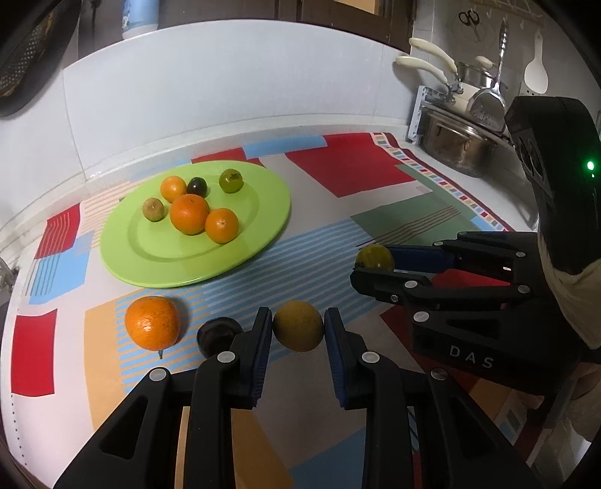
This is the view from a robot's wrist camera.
the point at (276, 343) or the point at (249, 223) in front - the point at (276, 343)
measured depth of the point at (418, 144) - 49.9 cm
the point at (135, 187) z distance from camera - 27.0 cm
depth at the point at (290, 86) - 32.1 cm
the point at (276, 343) ↔ the point at (418, 144) distance - 60.0 cm
